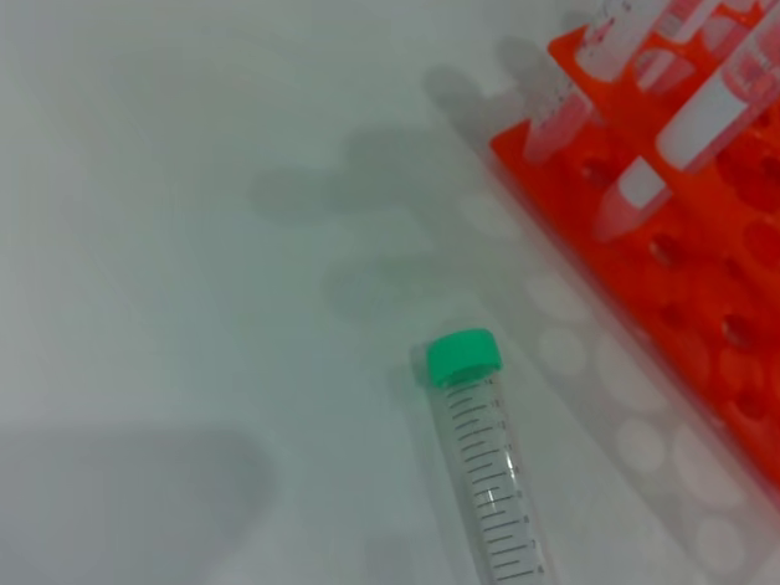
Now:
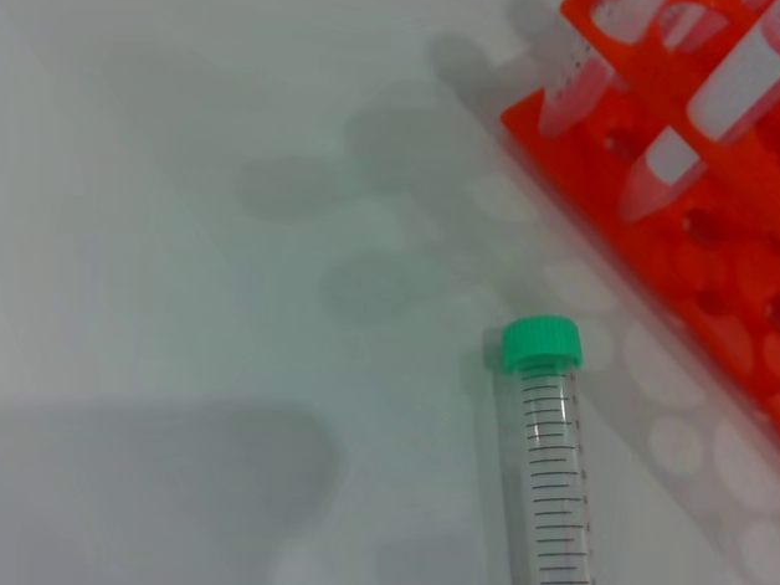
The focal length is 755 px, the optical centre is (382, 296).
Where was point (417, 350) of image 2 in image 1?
[409, 350]
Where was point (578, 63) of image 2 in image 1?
[561, 98]
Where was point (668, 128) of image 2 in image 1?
[639, 158]
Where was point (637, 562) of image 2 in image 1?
[602, 547]
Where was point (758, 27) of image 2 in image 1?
[718, 74]
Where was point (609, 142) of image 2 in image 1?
[586, 170]
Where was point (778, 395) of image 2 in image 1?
[731, 403]
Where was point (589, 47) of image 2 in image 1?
[571, 84]
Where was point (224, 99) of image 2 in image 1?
[238, 115]
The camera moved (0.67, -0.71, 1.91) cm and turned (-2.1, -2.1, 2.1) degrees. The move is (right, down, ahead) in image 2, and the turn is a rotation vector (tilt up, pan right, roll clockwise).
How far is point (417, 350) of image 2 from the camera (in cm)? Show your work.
Same point in image 1: (409, 350)
Lens distortion: small
With the camera's turn undone = (409, 350) rotated by (2.1, 2.1, -2.1) degrees = (438, 321)
Shift in y = 321 - 350 = -29 px
Pixels from centre = 321 - 296 = 25 px
Depth = (focal length · move down - pixels from centre · move ahead) / shift = (755 · (-0.71) - 25 · 1.91) / (-29) = (-536.05 - 47.75) / (-29) = -583.8 / (-29) = 20.1 cm
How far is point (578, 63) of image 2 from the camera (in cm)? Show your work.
Same point in image 1: (561, 98)
Lens distortion: small
With the camera's turn undone = (561, 98) rotated by (2.1, 2.1, -2.1) degrees = (584, 59)
Shift in x = 584 - 578 = 6 px, too small to triangulate
Estimated depth ≈ 20.5 cm
